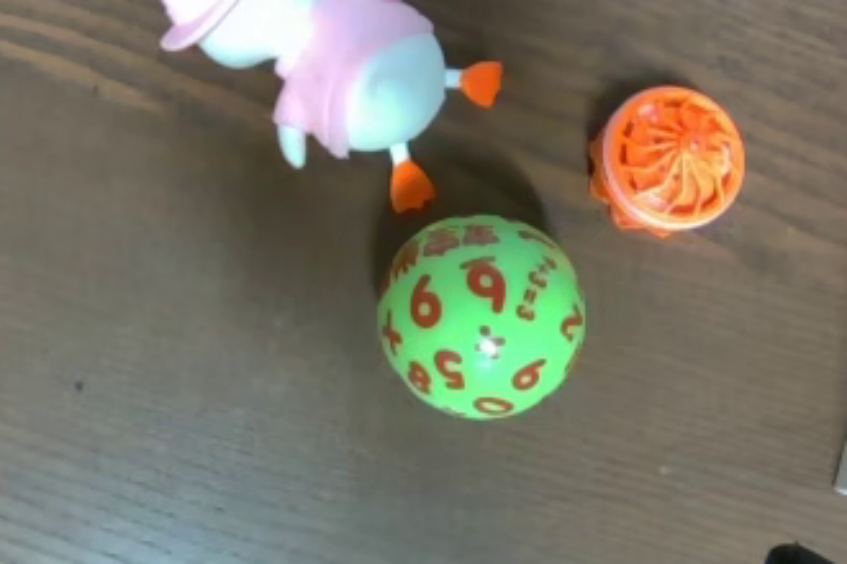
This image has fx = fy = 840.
Query: A tool is carried from the green ball straight over to the orange toy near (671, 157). Does it head right or left in the picture?
Result: Right.
Query: Suppose the picture is reflected across a vertical line. Would the green ball then sit to the right or left of the orange toy?
Result: Right.
